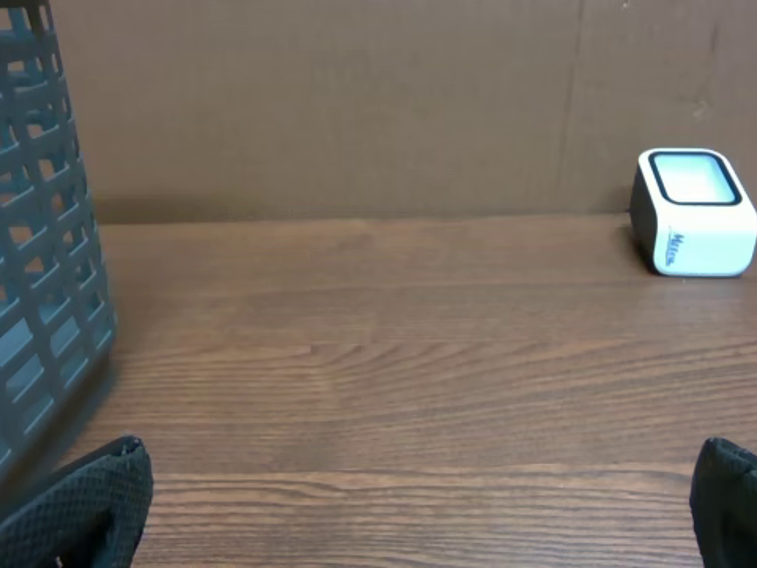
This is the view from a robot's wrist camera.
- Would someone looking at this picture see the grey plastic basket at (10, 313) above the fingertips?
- Yes.
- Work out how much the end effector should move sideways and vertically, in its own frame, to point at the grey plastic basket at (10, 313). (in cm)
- Go 21.7cm to the left and 6.0cm down.
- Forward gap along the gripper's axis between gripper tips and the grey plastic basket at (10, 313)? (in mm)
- Still 166mm.
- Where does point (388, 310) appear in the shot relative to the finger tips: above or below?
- Point (388, 310) appears above the finger tips in the shot.
